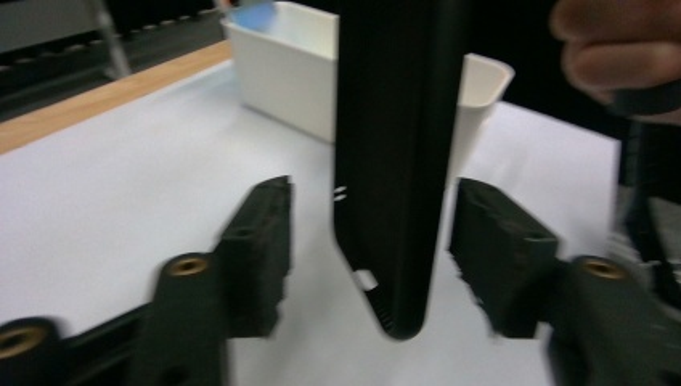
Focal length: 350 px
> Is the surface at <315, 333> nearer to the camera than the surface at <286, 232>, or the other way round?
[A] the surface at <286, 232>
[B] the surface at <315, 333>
A
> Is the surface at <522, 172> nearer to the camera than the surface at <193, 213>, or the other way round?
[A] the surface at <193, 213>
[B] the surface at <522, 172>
A
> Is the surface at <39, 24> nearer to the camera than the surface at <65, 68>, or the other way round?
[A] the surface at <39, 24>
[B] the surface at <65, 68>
A
